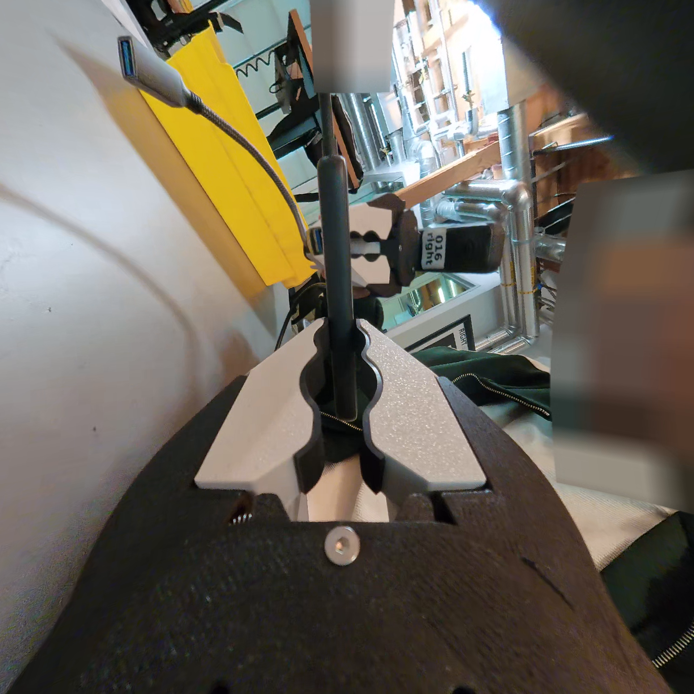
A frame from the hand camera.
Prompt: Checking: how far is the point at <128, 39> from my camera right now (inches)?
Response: 4.2in.

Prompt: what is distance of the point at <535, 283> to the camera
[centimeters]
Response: 279.7cm.

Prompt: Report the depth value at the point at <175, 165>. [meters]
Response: 0.319m.

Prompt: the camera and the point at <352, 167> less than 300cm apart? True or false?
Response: True.

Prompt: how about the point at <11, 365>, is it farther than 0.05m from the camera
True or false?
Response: True.

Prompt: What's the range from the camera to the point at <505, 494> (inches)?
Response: 2.4in.

